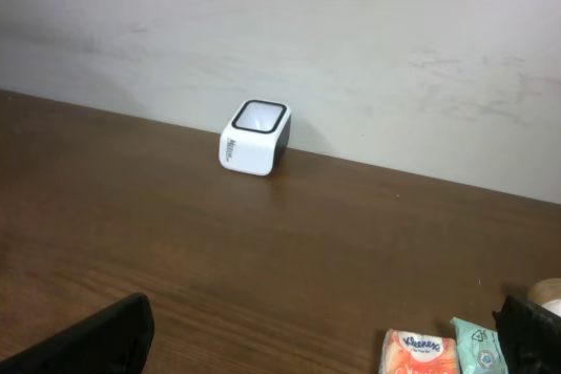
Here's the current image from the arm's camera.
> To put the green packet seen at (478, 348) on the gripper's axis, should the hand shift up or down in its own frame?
down
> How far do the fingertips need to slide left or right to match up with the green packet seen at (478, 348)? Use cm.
right: 12.2
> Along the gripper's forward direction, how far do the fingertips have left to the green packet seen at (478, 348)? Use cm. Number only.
11.7
